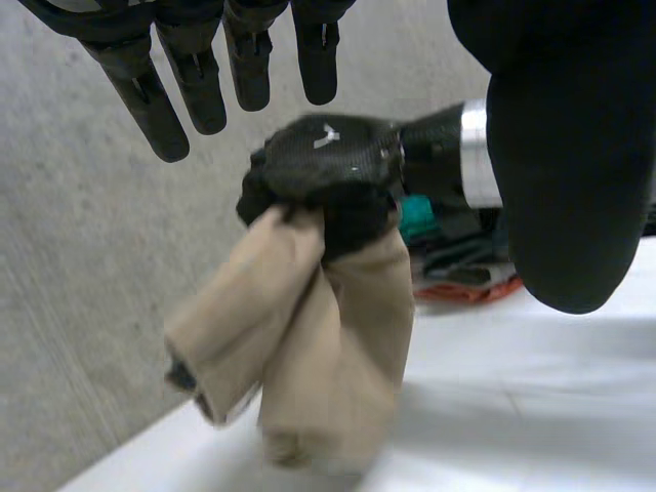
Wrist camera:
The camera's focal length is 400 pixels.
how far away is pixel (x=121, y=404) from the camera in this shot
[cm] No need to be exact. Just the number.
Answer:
61
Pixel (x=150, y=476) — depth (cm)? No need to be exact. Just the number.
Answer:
48
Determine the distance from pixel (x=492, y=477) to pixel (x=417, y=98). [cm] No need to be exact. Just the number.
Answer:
113
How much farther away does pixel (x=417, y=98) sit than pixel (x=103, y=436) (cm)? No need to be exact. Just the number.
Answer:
64
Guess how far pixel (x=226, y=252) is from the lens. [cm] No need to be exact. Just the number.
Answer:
75
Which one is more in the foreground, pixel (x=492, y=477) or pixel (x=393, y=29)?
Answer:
pixel (x=492, y=477)
